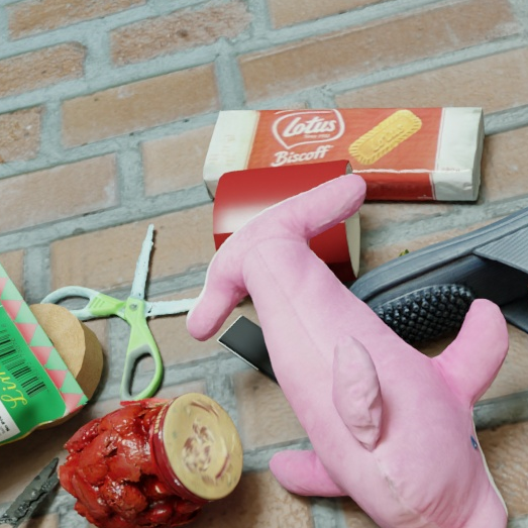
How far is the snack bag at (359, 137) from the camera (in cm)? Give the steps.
Edge pixels: (206, 153), (482, 153)
True span across the line of sight ≈ 22.3 cm
Apparent span = 482 - 206 = 276 px
Focal length ≈ 930 px
Distance from the camera = focal length * true span / apparent span = 930 * 22.3 / 276 = 75.1 cm
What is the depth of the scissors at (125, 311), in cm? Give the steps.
Edge pixels: (66, 285), (144, 399)
True span across the line of sight ≈ 10.9 cm
Apparent span = sqrt((144 - 66)^2 + (399 - 285)^2) = 138 px
Distance from the camera = focal length * true span / apparent span = 930 * 10.9 / 138 = 73.5 cm
